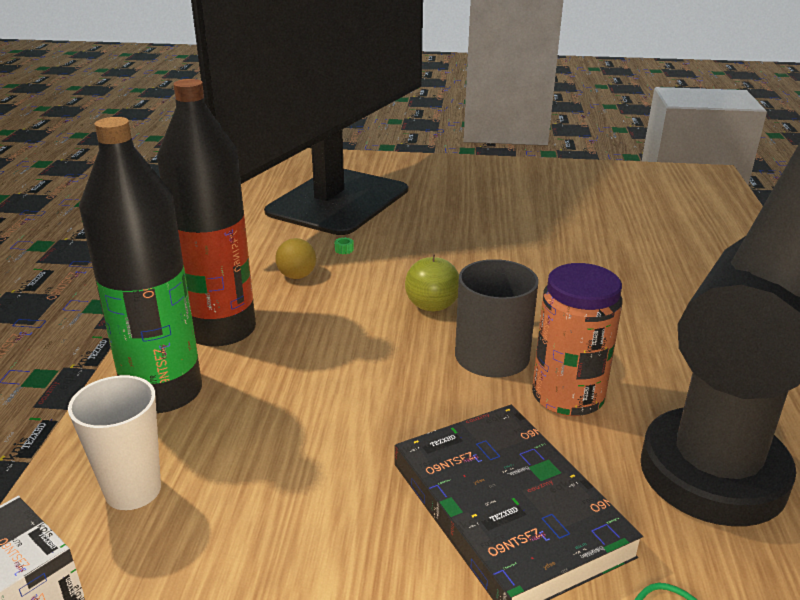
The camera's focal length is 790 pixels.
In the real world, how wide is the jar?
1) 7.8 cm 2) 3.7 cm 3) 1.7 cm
1)
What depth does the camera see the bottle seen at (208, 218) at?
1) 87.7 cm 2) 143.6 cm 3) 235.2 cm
1)
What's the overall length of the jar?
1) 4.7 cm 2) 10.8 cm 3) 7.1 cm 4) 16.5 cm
4)
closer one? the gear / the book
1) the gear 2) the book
2)
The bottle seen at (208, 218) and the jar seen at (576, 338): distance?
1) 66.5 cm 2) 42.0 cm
2)
